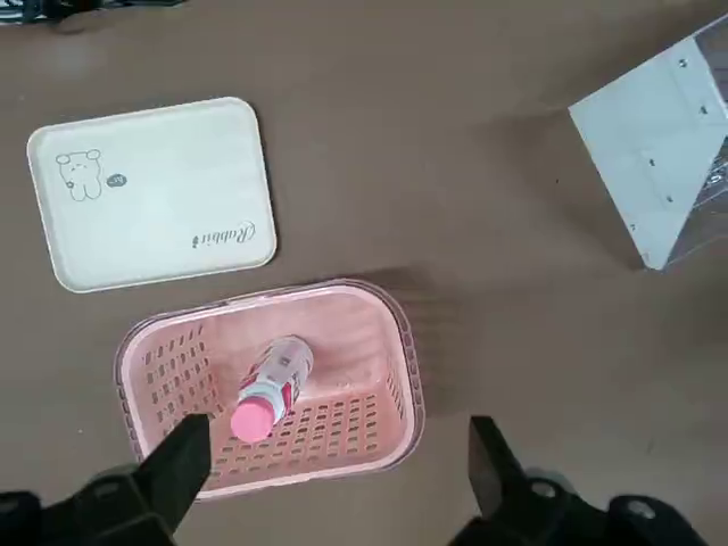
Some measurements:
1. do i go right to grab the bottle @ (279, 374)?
No.
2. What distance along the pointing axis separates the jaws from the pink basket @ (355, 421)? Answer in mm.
About 361 mm along the axis.
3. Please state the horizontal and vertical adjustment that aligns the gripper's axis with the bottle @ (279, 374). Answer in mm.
The in-plane displacement from the gripper axis to the bottle @ (279, 374) amounts to 89 mm to the left and 90 mm down.
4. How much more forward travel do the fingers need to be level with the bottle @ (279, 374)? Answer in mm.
Roughly 302 mm.
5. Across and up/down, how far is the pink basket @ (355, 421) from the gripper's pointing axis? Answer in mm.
You'd move 11 mm to the left and 169 mm down.
